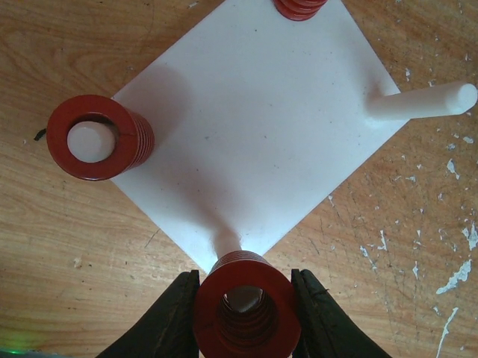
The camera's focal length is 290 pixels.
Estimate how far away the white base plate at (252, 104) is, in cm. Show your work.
Real size ~ 16.2 cm
Edge pixels: (145, 213), (355, 25)
Size in the image = sqrt((355 - 145)**2 + (213 - 25)**2) = 282 px
Distance from the camera = focal length * real size / size in the image = 290 * 16.2 / 282 = 16.7 cm
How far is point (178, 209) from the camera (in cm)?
16.7
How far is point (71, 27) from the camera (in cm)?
15.1
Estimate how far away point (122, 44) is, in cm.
15.7
